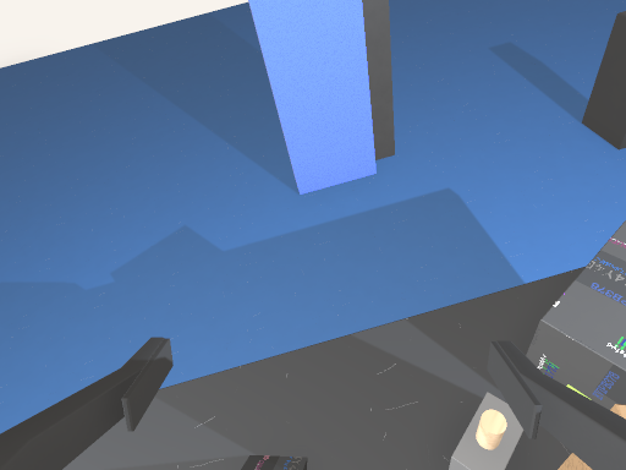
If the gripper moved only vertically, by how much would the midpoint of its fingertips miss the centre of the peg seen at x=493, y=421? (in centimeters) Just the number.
12
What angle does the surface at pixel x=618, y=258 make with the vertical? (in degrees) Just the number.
90
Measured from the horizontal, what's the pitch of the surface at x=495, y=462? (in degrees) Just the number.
0
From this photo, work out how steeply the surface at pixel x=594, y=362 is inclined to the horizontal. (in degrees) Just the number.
90
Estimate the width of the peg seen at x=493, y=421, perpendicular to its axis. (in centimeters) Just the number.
2
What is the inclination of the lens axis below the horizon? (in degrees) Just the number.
45
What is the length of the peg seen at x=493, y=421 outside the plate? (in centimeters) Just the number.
4
